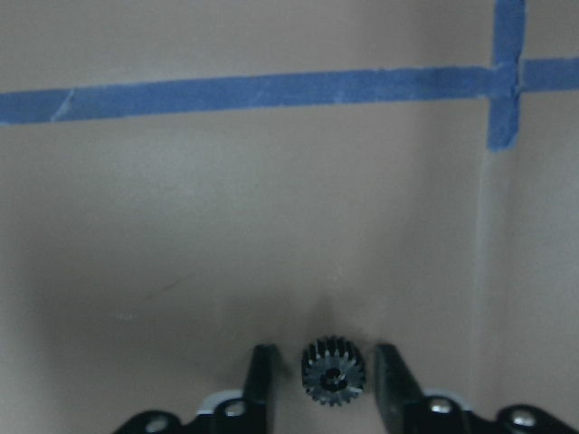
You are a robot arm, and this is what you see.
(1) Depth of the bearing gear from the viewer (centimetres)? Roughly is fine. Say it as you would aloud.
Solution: fourteen centimetres
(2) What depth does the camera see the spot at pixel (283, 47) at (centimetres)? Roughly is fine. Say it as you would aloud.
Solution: thirteen centimetres
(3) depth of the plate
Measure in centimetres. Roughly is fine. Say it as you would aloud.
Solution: not visible
